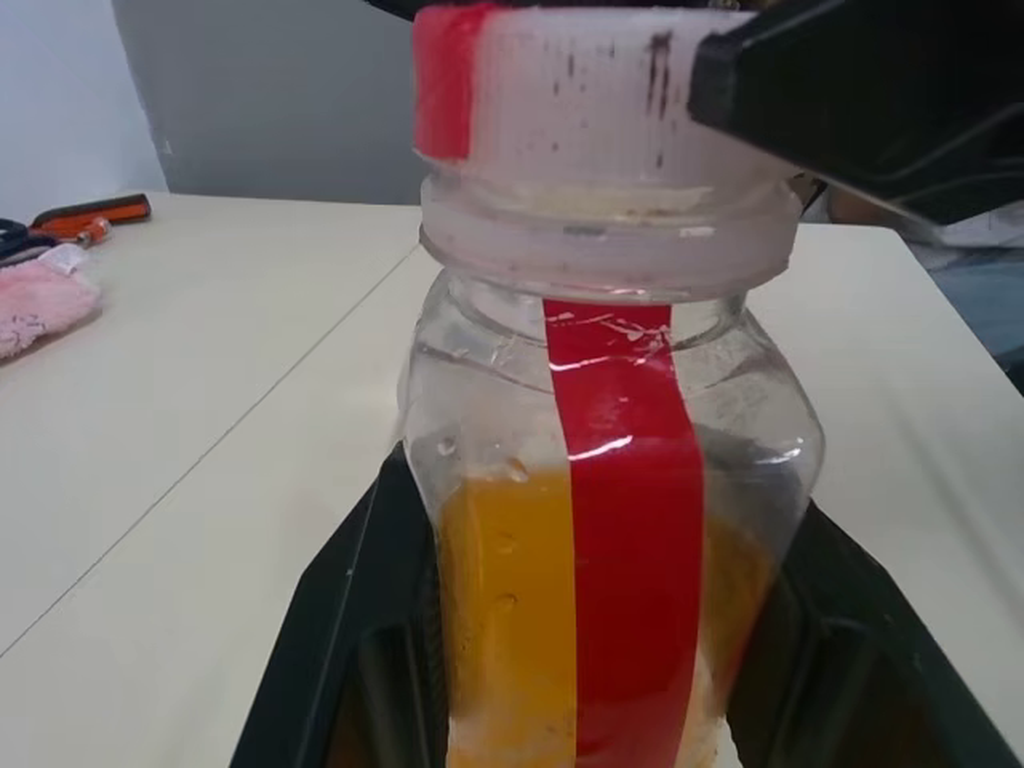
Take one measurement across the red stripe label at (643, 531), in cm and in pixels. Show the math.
Actual size ≈ 1.2 cm
Edges: (575, 536), (701, 527)
Size in the image = sqrt((701 - 575)^2 + (536 - 527)^2) = 126 px
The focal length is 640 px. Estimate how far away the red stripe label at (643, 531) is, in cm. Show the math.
Depth = focal length * actual size / size in the image = 640 * 1.2 / 126 = 6.1 cm
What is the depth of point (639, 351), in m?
0.061
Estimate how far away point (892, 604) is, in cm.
6.1
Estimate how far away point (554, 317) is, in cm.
6.2
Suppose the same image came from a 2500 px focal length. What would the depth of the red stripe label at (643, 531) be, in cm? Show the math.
Depth = focal length * actual size / size in the image = 2500 * 1.2 / 126 = 23.8 cm
